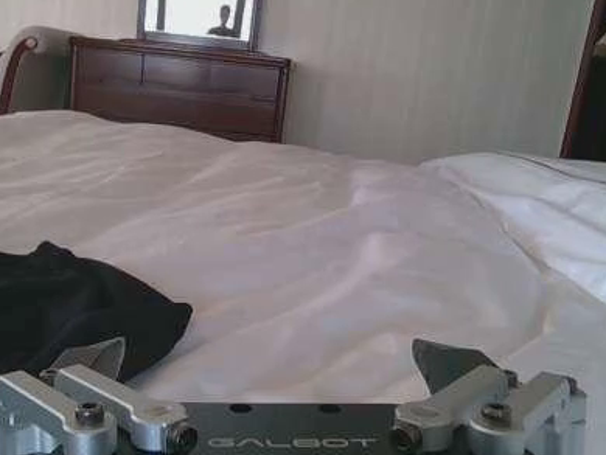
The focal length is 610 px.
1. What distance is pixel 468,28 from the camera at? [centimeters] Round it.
The camera is 347 cm from pixel 468,28.
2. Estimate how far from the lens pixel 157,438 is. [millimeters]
129 mm or so.
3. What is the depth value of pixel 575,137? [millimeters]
Pixel 575,137 sits about 3470 mm away.
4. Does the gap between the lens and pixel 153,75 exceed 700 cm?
no
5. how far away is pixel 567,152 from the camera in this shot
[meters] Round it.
3.48 m, roughly.
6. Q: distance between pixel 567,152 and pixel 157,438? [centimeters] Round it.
I'd say 369 cm.
